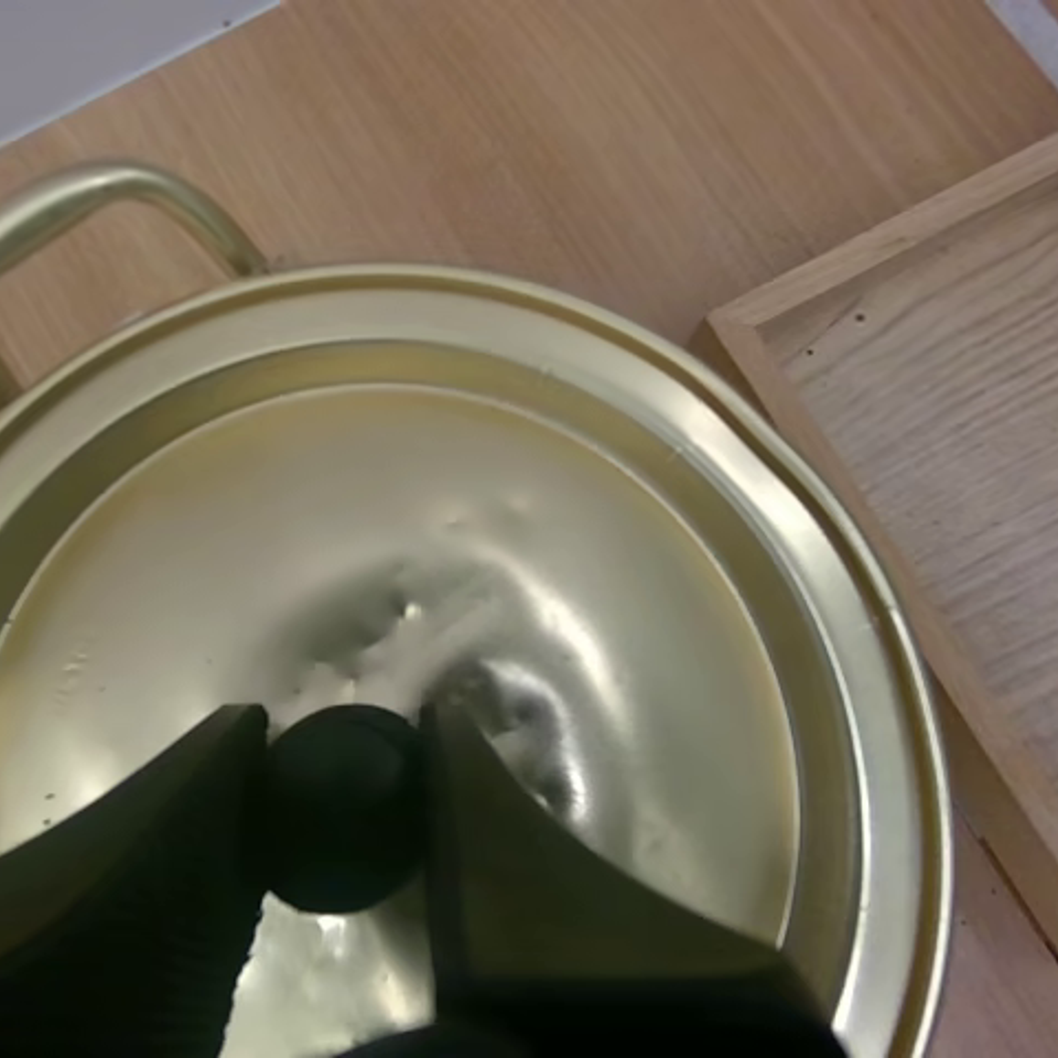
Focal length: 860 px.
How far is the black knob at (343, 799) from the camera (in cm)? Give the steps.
Physical span ≈ 2.7 cm
Opposite edges: (343, 706), (343, 913)
Span in the image = 913 - 706 = 207 px
Depth = focal length * physical span / span in the image = 860 * 2.7 / 207 = 11.2 cm
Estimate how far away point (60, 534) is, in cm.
14.4
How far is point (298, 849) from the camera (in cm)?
11.4
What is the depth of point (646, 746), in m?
0.133
